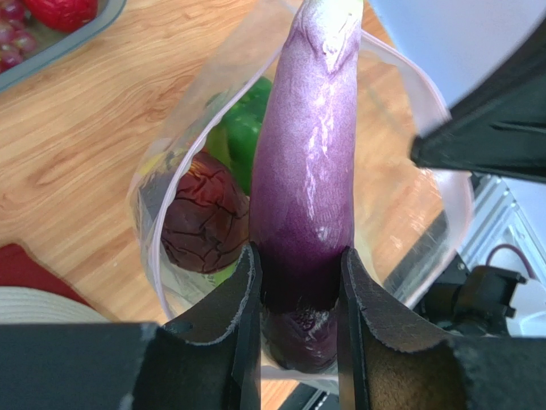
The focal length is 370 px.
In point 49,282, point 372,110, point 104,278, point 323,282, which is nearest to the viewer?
point 323,282

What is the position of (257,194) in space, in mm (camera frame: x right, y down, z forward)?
(-5, -4, 139)

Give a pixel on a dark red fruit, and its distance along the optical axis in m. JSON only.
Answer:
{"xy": [204, 214], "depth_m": 0.210}

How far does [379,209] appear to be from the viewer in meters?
0.551

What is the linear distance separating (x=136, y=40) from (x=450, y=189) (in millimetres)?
402

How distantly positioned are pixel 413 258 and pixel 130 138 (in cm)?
43.5

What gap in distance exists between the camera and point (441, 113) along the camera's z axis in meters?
0.162

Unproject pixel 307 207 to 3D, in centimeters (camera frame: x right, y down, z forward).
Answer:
(1.2, 0.1, 13.0)

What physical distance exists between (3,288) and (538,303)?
1.770ft

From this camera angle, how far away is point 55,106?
396 millimetres

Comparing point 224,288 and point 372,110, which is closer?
point 224,288

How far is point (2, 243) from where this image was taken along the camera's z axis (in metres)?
0.362

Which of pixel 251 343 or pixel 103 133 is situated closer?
pixel 251 343

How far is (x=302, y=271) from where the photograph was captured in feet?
0.435

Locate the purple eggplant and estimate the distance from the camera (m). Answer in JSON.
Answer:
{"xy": [305, 163], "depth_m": 0.128}

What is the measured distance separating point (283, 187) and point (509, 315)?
0.411 meters

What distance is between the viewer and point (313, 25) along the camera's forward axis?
0.408 ft

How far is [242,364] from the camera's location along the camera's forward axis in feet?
0.224

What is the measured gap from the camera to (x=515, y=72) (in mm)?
151
